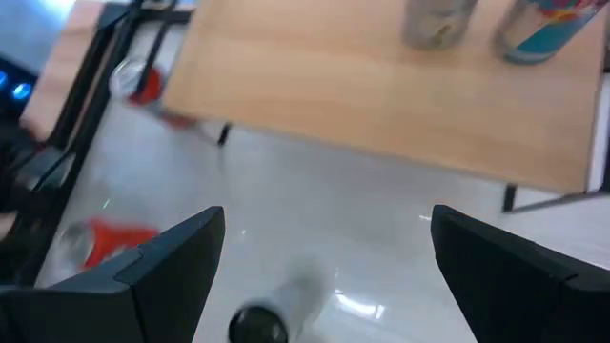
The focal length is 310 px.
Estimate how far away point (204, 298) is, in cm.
9.0
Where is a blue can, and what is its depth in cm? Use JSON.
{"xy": [540, 23], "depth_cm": 21.3}
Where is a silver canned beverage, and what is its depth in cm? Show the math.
Pixel: (437, 19)
Edges: (404, 24), (467, 24)
Span in pixels = 467 - 404 = 63 px
True span ≈ 5.1 cm
Distance from the camera = focal length · true span / span in pixels = 310 · 5.1 / 63 = 25.1 cm
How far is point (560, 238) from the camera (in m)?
0.375
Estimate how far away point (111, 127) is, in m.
0.538
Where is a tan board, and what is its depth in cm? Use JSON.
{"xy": [301, 68], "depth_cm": 32.2}
